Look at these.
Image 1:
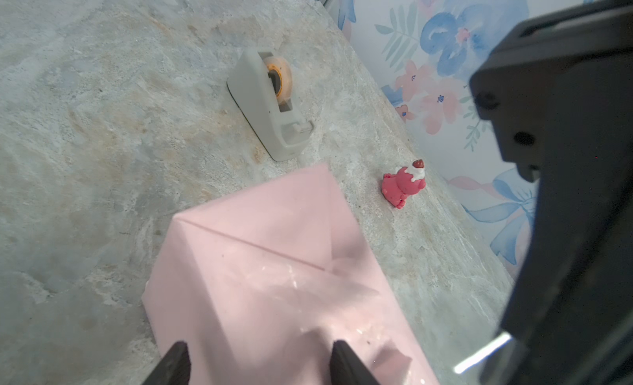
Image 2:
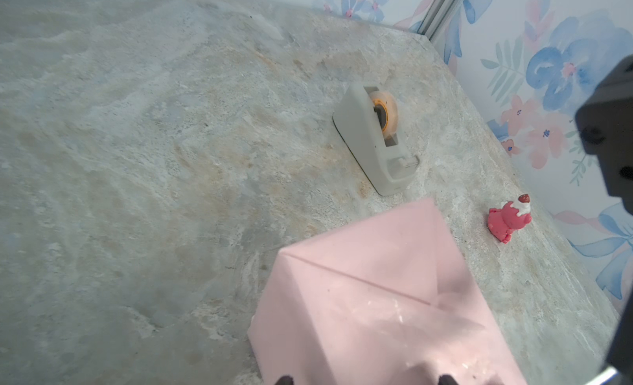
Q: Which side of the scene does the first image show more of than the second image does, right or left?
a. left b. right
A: b.
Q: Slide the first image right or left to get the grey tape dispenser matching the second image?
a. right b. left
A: a.
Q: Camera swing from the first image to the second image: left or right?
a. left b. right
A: a.
